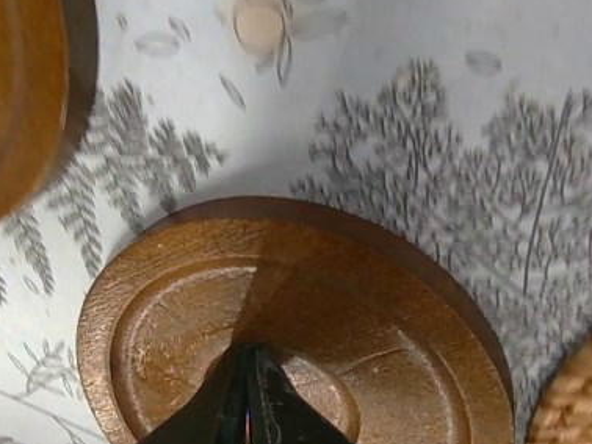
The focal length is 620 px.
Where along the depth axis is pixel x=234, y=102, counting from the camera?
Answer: Approximately 12.5cm.
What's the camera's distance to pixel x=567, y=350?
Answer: Approximately 12.9cm.
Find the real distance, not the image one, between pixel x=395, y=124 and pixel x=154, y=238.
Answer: Approximately 5.6cm.
